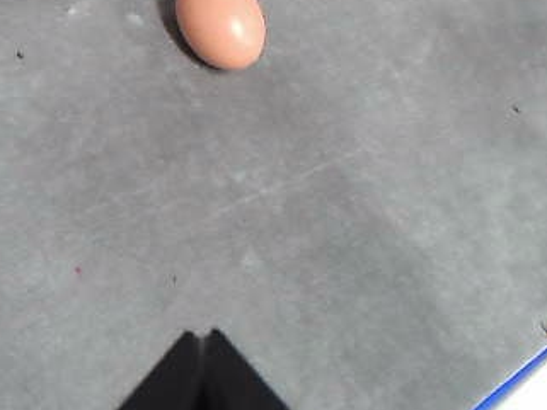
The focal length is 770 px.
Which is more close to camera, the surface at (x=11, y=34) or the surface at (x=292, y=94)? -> surface at (x=11, y=34)
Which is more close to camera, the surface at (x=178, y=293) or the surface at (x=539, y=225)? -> surface at (x=178, y=293)
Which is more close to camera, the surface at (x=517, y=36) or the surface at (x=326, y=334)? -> surface at (x=326, y=334)
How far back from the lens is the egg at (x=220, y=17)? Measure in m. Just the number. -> 0.398
